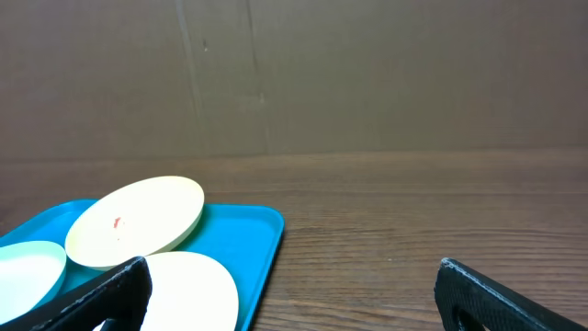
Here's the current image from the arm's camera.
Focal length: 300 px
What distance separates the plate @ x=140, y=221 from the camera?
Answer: 17.4 inches
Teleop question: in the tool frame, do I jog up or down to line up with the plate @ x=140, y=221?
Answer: down
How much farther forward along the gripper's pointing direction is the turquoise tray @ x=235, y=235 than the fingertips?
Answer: 9.9 inches
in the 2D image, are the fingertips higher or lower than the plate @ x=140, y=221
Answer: lower
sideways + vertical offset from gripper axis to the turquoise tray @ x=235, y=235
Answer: left: 3.0 inches; down: 7.2 inches
